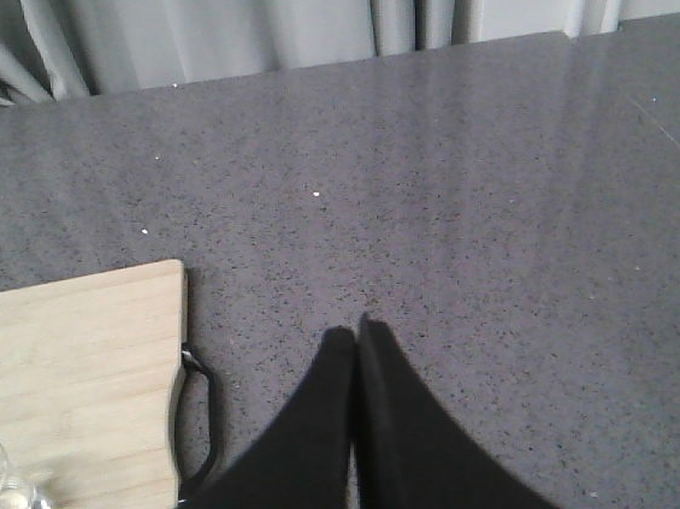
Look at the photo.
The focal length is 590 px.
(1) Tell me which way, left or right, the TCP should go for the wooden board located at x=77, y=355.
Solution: Left, that's it.
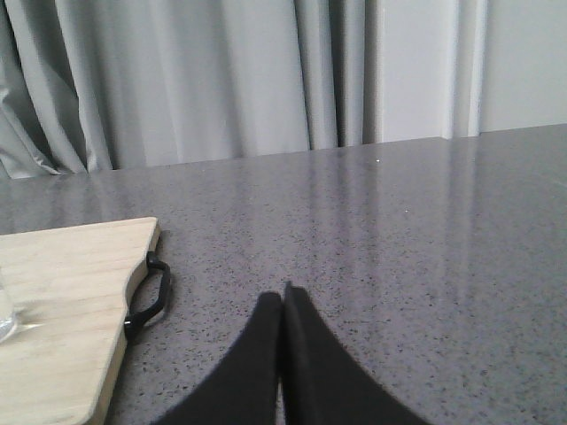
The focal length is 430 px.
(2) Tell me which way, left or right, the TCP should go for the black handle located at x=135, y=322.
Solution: Left, that's it.
